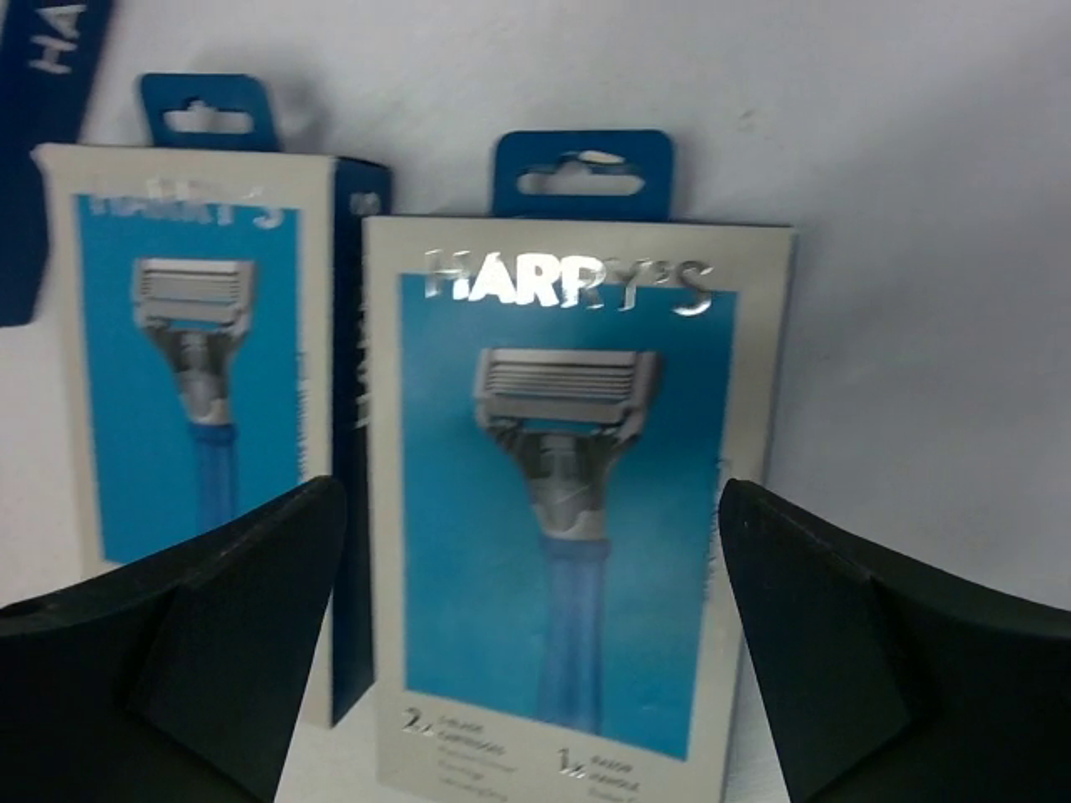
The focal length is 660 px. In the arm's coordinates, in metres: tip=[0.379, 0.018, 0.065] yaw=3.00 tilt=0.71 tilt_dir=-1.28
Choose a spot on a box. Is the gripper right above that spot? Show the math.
Box: pixel (574, 368)
Spot straight below the gripper: (561, 442)
Gap right in the image ≈ 0.003 m
Gap up in the image ≈ 0.020 m
Image right, in the arm's axes = (cos(yaw), sin(yaw)) = (cos(3.00), sin(3.00)) = (-0.990, 0.141)
Image up, in the arm's axes = (-sin(yaw), cos(yaw)) = (-0.141, -0.990)
Move = gap right * image right + gap up * image up = 0.003 * (-0.990, 0.141) + 0.020 * (-0.141, -0.990) = (-0.006, -0.019) m
Goal = tip + move = (0.379, 0.018) + (-0.006, -0.019) = (0.373, -0.001) m
Distance to move = sqrt((-0.006)^2 + (-0.019)^2) = 0.01992 m
Lined up (within 0.02 m)? 0.01992 < 0.02, so yes
